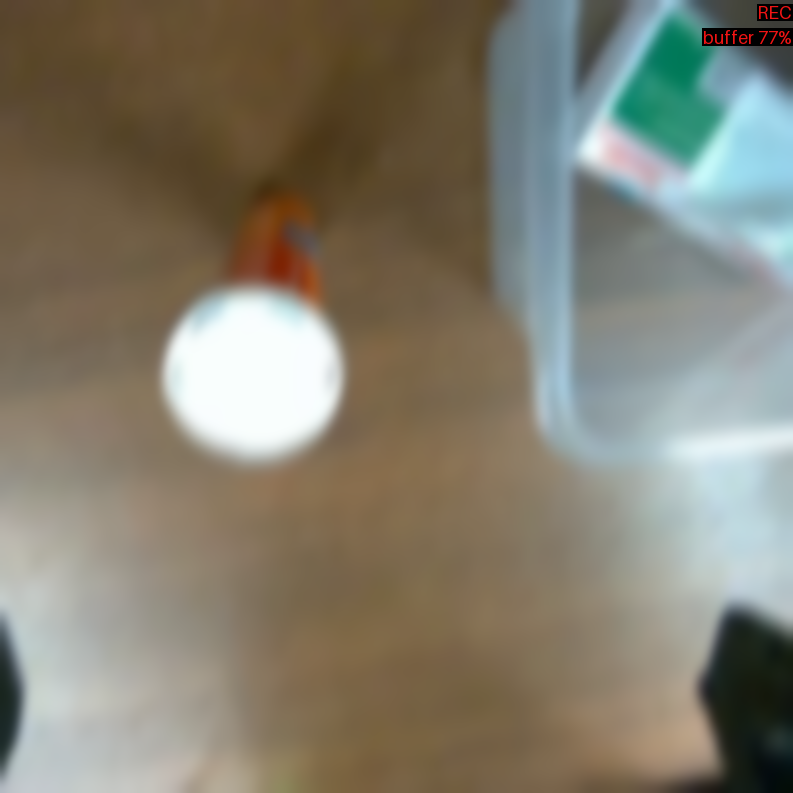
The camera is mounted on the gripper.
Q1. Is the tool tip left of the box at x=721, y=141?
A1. Yes.

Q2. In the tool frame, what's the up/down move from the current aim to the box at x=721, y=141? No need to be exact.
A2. Up 5 cm.

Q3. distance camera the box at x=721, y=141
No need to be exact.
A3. 23 cm.

